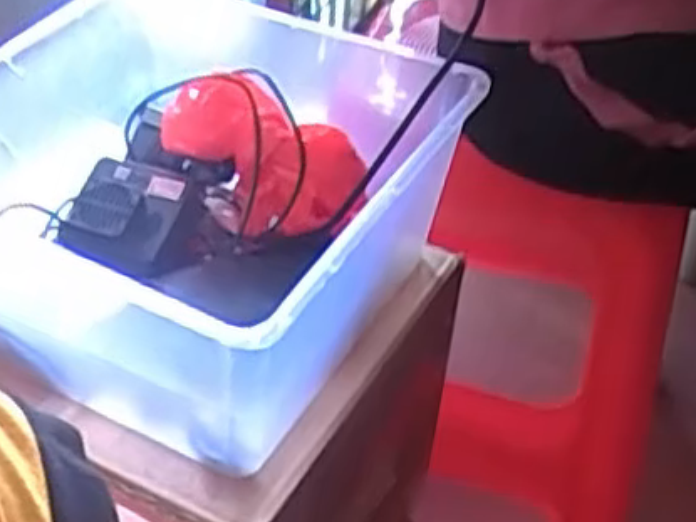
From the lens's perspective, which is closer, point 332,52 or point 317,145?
point 317,145

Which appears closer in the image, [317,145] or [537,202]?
[317,145]

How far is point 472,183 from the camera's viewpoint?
2.948 ft

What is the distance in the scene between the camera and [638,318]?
99.6cm

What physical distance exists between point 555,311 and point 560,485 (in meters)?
0.638

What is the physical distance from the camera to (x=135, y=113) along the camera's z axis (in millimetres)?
811

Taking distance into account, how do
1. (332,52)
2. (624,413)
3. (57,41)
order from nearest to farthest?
(57,41) < (624,413) < (332,52)

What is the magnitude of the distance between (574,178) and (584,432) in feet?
1.099

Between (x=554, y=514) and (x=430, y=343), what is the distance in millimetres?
390

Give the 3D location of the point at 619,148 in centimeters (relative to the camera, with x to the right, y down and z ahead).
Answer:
(19.4, -8.0, 78.7)

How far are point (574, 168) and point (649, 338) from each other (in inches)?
10.10

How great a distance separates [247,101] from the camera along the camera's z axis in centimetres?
75.1

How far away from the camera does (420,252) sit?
2.523 ft

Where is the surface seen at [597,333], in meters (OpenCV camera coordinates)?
(0.234, 0.068, 1.026)

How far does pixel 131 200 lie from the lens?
725 millimetres

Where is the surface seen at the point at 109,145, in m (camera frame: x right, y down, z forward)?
(-0.182, -0.089, 0.814)

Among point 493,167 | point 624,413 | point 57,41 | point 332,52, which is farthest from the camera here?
point 332,52

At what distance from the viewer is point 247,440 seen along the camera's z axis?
61.2 centimetres

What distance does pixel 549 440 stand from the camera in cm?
108.7

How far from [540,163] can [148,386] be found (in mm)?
370

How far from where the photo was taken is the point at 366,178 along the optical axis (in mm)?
755

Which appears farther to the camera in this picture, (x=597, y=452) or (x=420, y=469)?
(x=597, y=452)

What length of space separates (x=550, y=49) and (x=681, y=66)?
9.5cm
